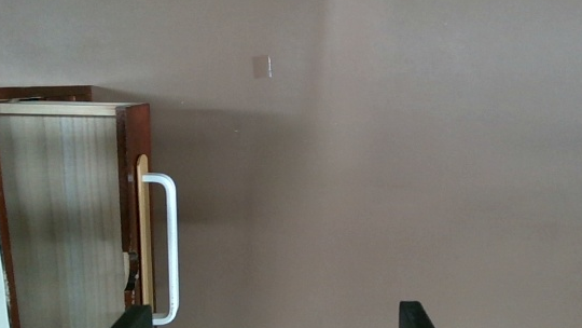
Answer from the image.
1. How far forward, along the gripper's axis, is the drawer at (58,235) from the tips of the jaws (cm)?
about 26.6 cm
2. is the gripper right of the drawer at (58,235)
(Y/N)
Y
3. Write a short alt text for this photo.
Wrist camera view of a wooden drawer pulled out beside a plain brownish-grey surface.
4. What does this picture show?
It shows an open wooden drawer with a white handle on the left, a plain brownish-grey surface filling the rest of the view, and two dark gripper tips at the bottom edge.
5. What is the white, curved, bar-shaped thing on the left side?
It is a handle.
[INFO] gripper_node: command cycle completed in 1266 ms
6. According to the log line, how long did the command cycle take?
The command cycle took 1266 ms.
